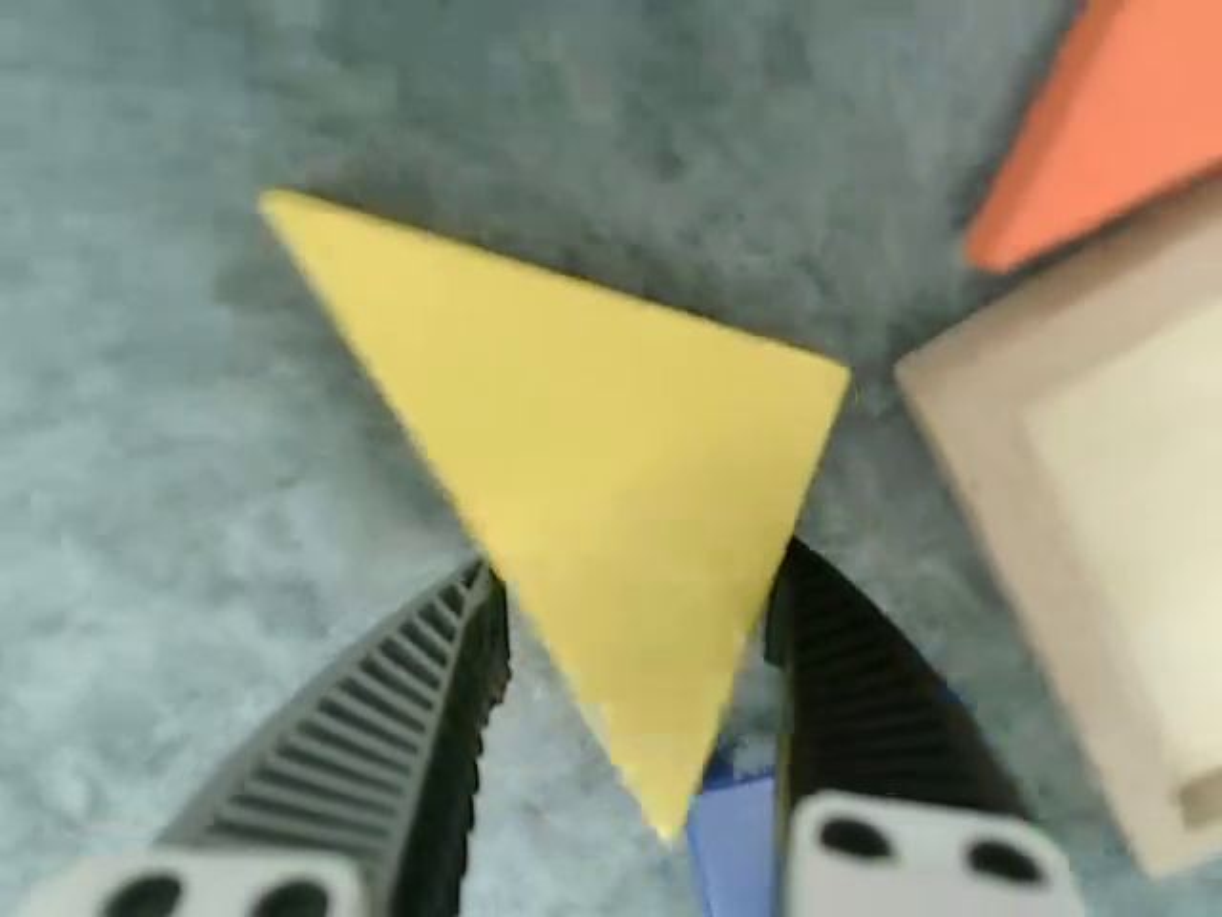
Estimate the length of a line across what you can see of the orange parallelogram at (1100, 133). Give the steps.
Physical span ≈ 2.2 cm
Opposite edges: (1033, 101), (1192, 179)
Span in pixels = sqrt((1192 - 1033)^2 + (179 - 101)^2) = 177 px
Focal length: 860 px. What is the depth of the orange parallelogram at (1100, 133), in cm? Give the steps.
Distance from the camera = focal length * physical span / span in pixels = 860 * 2.2 / 177 = 10.7 cm
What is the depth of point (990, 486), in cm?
12.4
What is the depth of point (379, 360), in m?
0.107
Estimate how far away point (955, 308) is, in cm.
12.1
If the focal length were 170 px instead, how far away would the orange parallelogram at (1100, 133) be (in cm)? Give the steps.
Distance from the camera = focal length * physical span / span in pixels = 170 * 2.2 / 177 = 2.1 cm
